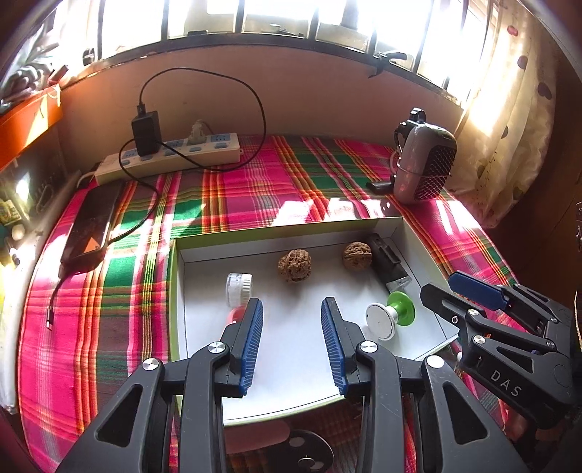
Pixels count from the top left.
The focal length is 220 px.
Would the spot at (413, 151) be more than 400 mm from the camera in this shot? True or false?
false
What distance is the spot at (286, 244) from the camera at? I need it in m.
About 0.215 m from the camera.
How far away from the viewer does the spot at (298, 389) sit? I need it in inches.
I'd estimate 5.5 in.
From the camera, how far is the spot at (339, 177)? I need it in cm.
34.4 cm or so.
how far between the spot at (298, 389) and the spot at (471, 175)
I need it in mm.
They're about 774 mm apart.
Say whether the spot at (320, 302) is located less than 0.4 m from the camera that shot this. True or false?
true
